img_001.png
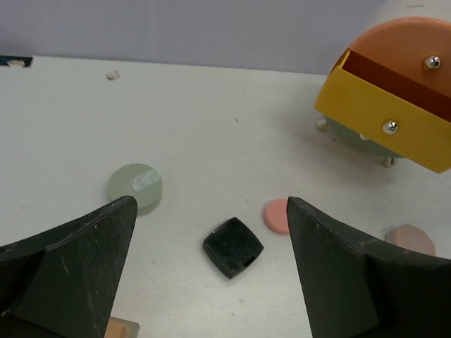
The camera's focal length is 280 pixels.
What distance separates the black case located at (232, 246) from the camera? approx. 14.8 in
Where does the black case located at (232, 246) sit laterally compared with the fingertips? 0.9 in to the right
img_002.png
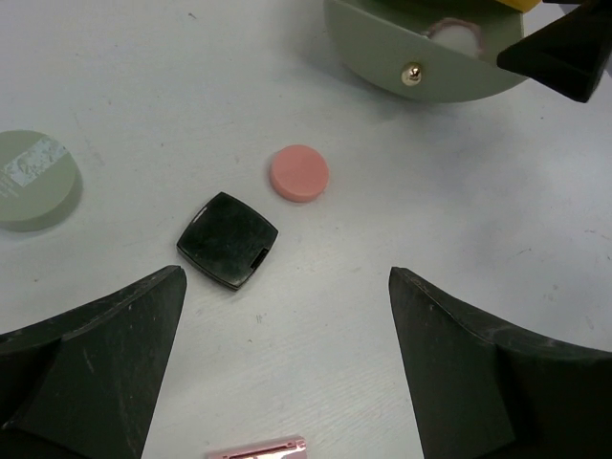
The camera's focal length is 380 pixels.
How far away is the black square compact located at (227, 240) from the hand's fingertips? approx. 6.7 in
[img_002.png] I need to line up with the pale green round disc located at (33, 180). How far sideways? 7.6 in to the left
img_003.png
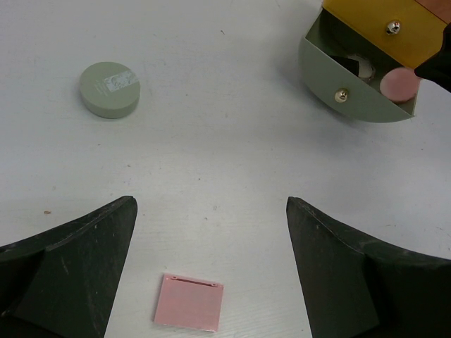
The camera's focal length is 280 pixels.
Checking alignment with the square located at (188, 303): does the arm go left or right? left
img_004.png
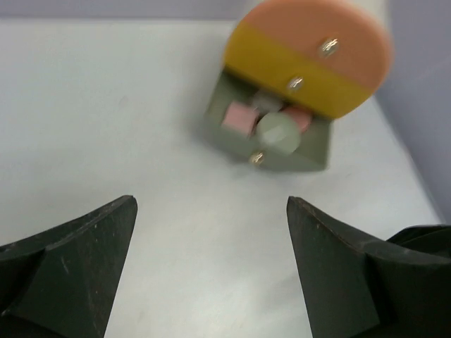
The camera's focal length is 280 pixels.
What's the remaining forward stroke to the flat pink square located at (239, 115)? approx. 11.2 in
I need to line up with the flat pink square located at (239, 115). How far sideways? 1.4 in to the right
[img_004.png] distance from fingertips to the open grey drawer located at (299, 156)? approx. 11.9 in
